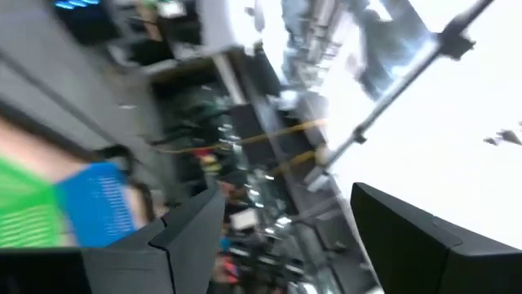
(1) Quick check: the blue basket seen at (93, 203) or the green basket seen at (29, 211), which is closer to the claw?
1: the blue basket
2: the green basket
Solution: 2: the green basket
